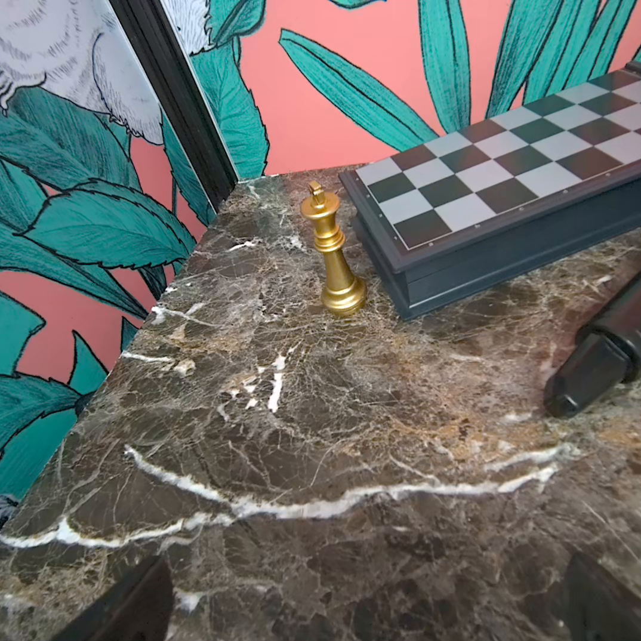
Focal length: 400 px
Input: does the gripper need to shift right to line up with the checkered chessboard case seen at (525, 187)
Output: yes
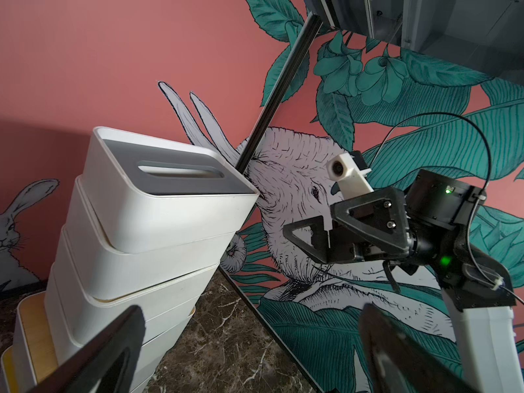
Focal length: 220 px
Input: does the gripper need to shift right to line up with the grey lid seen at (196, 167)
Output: no
